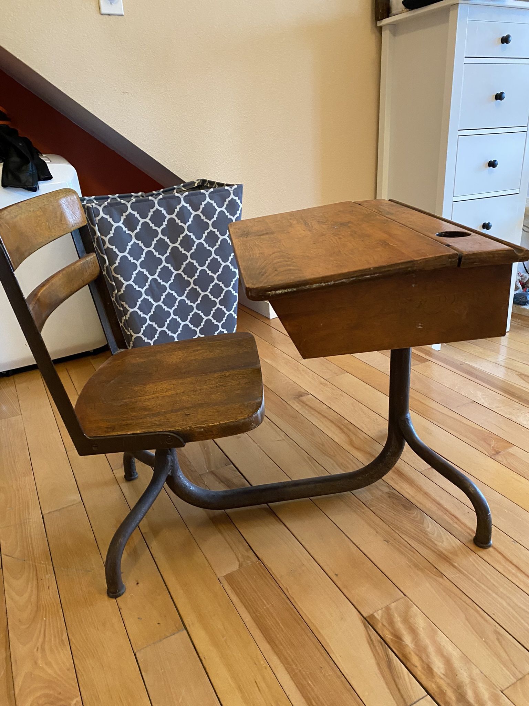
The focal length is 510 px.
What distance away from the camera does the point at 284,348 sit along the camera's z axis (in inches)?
91.2

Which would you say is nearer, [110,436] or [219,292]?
[110,436]

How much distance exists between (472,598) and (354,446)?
581 mm

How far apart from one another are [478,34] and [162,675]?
2.33 metres

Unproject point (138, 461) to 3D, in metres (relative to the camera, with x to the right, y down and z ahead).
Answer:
(-0.38, 0.33, 1.57)

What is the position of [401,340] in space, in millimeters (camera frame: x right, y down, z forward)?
(259, -23, 964)

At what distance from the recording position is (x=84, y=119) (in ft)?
7.00

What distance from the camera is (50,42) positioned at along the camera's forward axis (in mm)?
1857

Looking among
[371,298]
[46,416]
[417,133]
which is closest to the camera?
[371,298]

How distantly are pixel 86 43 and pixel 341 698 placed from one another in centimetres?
219

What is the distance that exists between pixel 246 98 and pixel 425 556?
1977 mm

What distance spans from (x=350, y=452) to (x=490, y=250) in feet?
2.74

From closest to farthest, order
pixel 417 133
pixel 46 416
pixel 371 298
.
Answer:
pixel 371 298 → pixel 46 416 → pixel 417 133

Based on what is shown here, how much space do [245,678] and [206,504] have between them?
1.36 ft

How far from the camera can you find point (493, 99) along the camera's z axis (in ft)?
6.80

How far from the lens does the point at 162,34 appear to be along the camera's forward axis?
2.03m

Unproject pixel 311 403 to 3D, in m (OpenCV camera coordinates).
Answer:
(0.17, 0.18, 1.84)

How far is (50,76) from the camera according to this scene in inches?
74.7

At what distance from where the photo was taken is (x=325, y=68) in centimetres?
238

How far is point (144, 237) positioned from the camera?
1.92 m

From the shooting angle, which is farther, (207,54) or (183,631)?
(207,54)

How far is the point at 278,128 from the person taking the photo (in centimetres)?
237

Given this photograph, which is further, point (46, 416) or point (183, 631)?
point (46, 416)
